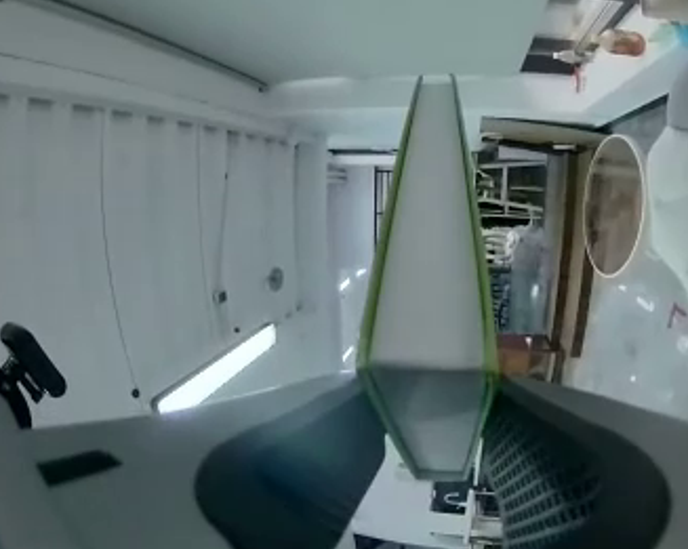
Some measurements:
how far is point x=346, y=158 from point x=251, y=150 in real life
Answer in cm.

Roughly 305.3cm.

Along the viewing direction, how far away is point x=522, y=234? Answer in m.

Roughly 3.259m.

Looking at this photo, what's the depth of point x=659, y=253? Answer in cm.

Roughly 67.5cm.

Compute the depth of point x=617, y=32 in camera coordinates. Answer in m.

Roughly 0.649m.

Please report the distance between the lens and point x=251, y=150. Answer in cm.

Roughly 274.8cm.

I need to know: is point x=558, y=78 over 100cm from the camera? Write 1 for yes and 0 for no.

1

